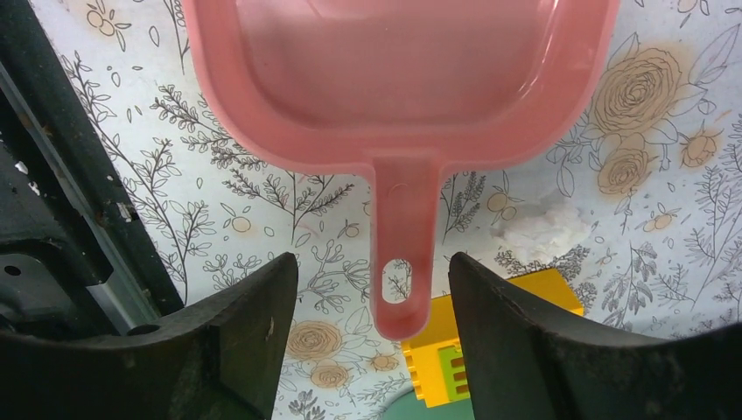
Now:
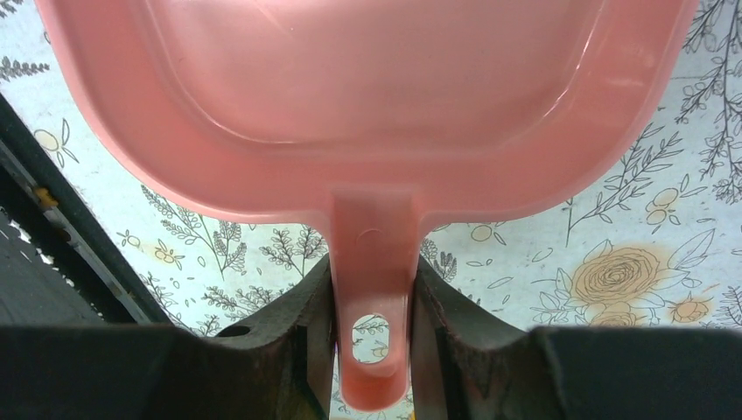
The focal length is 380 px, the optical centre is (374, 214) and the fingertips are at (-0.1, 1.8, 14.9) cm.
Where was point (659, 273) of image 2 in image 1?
[678, 90]
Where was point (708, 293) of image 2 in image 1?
[719, 123]
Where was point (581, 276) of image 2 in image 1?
[602, 91]
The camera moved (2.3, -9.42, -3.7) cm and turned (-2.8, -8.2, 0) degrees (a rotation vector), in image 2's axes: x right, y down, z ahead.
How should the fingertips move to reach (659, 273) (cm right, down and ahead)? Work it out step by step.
In image 1: (678, 90)
Lens distortion: small
Corrected for the turn = (678, 90) rotated by (2.8, 8.2, 0) degrees = (787, 49)
Parallax in y = 49 - 273 = -224 px
Pixels from centre = 49 - 214 = -165 px
Depth = (focal length * move down - pixels from centre * move ahead) / parallax = (380 * (-9.42) - (-165) * (-3.7)) / (-224) = (-3579.6 - 610.5) / (-224) = -4190.1 / (-224) = 18.7 cm
Right of the camera ~ 14.2 cm
Down from the camera ~ 3.0 cm
Offset = (right, down, depth) - fingertips = (14.2, 3.0, 18.7) - (-0.1, 1.8, 14.9) = (14.3, 1.2, 3.8) cm
Would the fingertips close on that exact spot? no
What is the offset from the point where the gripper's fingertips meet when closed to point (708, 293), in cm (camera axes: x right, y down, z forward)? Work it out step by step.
In image 1: (719, 123)
Lens distortion: small
Corrected for the turn = (719, 123) rotated by (2.8, 8.2, 0) degrees = (840, 86)
Parallax in y = 86 - 293 = -207 px
Pixels from centre = 86 - 214 = -128 px
Depth = (focal length * move down - pixels from centre * move ahead) / parallax = (380 * (-9.42) - (-128) * (-3.7)) / (-207) = (-3579.6 - 473.6) / (-207) = -4053.2 / (-207) = 19.6 cm
Right of the camera ~ 17.5 cm
Down from the camera ~ 4.2 cm
Offset = (right, down, depth) - fingertips = (17.5, 4.2, 19.6) - (-0.1, 1.8, 14.9) = (17.6, 2.4, 4.7) cm
Would the fingertips close on that exact spot? no
